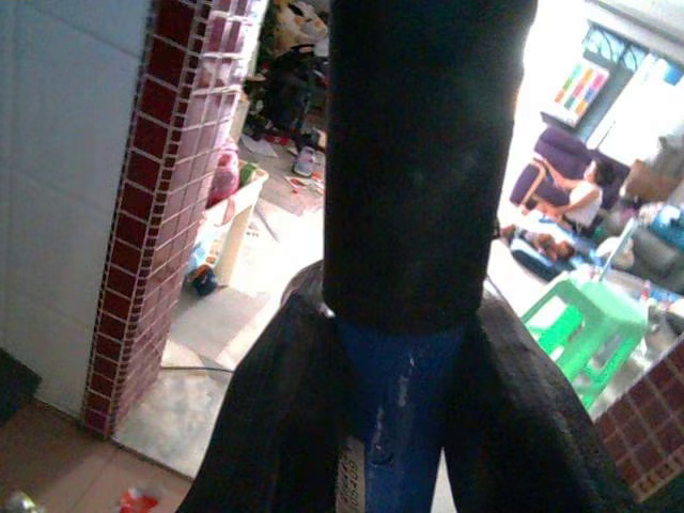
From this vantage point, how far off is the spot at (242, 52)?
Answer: 60.6 cm
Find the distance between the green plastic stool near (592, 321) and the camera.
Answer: 129.2 cm
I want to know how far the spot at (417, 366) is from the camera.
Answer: 6.7 cm
